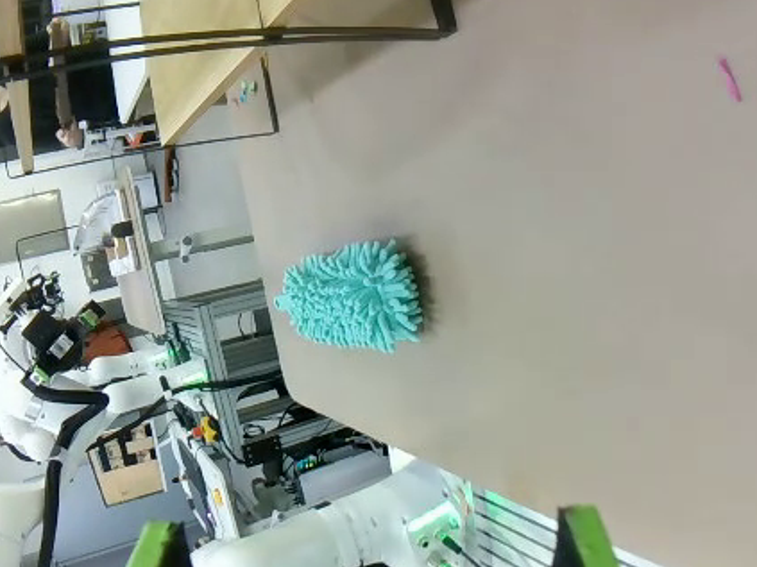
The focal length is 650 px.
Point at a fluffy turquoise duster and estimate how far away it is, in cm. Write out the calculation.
Position in the image: (351, 296)
Edges: (338, 251), (354, 345)
Span in the image = sqrt((354 - 338)^2 + (345 - 251)^2) = 95 px
True span: about 10.3 cm
Depth = focal length * true span / span in the image = 650 * 10.3 / 95 = 70.5 cm
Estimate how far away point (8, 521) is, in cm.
81.4
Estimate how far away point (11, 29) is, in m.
0.291
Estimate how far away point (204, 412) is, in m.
2.426
